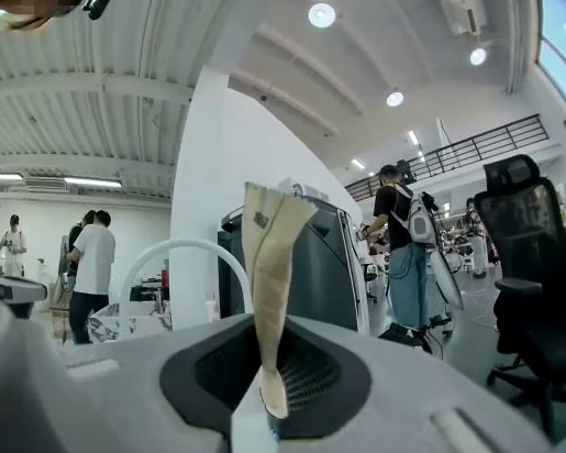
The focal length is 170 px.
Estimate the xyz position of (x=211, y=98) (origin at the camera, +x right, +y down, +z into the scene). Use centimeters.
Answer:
(-49.7, -92.6, 97.2)

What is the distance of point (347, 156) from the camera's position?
597.1cm

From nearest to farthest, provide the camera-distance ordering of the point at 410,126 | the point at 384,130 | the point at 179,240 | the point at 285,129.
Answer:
the point at 179,240, the point at 285,129, the point at 410,126, the point at 384,130

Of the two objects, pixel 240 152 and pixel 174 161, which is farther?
pixel 174 161

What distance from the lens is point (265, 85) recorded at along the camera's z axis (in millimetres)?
4014

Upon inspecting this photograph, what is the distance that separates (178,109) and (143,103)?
1.417ft

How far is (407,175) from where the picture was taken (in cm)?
451.5

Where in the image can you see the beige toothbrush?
[274,265]

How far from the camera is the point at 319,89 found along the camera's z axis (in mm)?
4391

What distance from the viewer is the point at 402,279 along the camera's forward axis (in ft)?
3.333

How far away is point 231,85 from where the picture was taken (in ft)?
12.625

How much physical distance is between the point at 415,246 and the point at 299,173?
2.049 meters

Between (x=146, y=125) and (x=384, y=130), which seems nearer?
(x=146, y=125)

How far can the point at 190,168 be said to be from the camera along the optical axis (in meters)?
0.815

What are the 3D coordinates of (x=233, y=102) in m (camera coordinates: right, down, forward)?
(-0.741, -1.931, 2.199)

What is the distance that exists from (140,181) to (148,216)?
3.340ft

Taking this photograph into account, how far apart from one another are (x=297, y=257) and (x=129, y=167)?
330.4 centimetres

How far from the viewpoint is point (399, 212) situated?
1.098 meters
